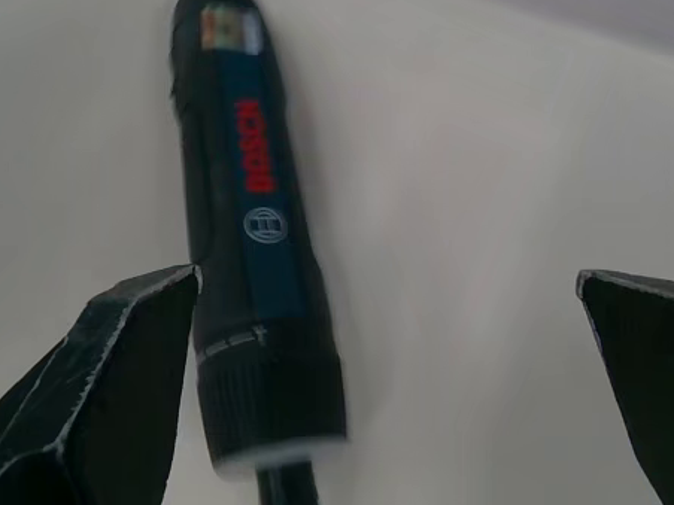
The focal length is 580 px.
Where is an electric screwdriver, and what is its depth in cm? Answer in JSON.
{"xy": [266, 352], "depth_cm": 13.7}
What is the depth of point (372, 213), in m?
0.190
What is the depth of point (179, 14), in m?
0.197
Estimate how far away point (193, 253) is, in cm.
15.8
